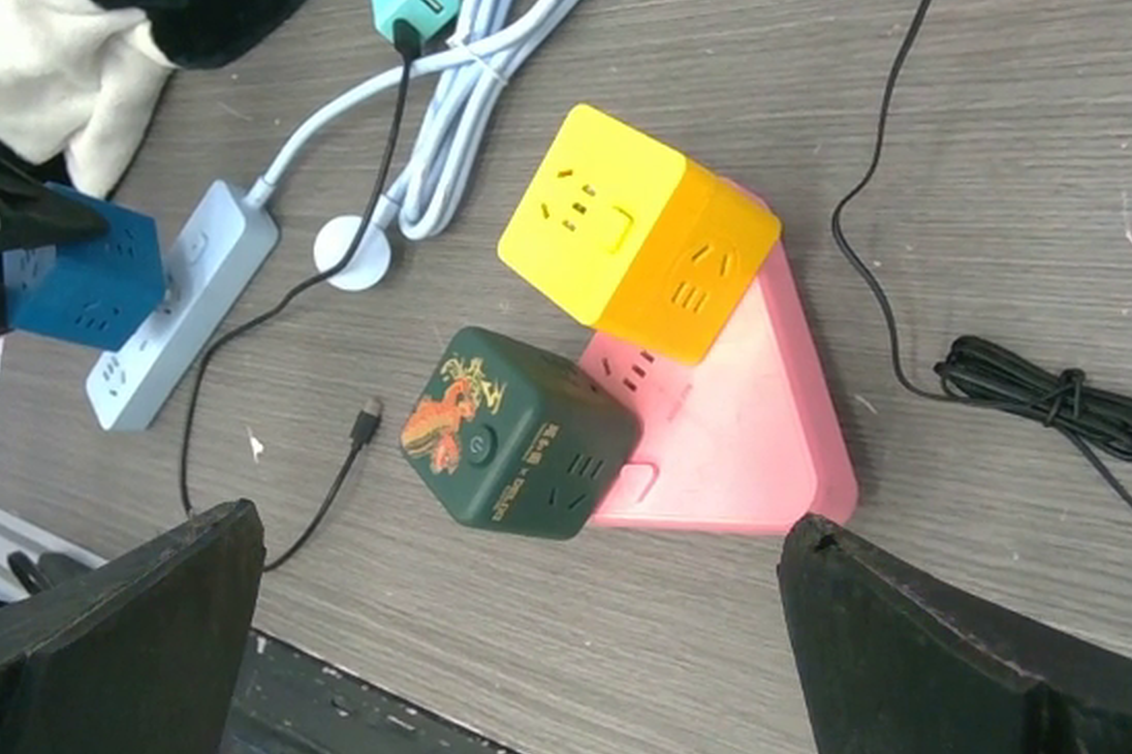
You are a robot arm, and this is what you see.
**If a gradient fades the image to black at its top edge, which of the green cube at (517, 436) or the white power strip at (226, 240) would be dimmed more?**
the white power strip

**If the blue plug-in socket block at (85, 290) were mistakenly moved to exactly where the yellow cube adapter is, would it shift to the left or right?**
right

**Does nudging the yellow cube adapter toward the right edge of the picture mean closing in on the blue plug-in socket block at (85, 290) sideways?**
no

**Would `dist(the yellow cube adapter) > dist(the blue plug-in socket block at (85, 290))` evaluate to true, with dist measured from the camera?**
no

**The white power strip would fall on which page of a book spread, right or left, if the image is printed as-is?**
left

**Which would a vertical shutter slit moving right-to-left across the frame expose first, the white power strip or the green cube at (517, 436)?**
the green cube

